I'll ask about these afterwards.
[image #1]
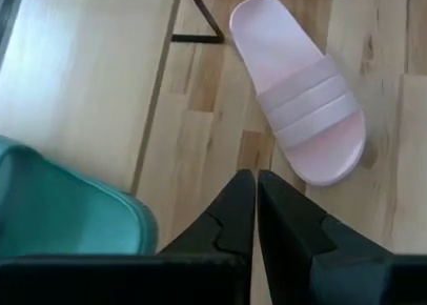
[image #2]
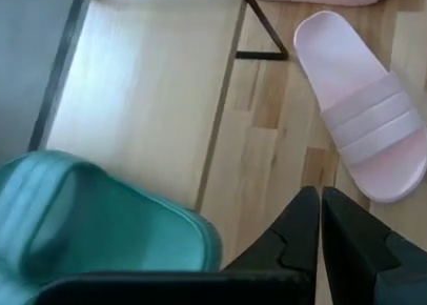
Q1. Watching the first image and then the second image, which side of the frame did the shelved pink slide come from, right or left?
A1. Left.

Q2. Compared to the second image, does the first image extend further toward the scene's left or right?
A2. Right.

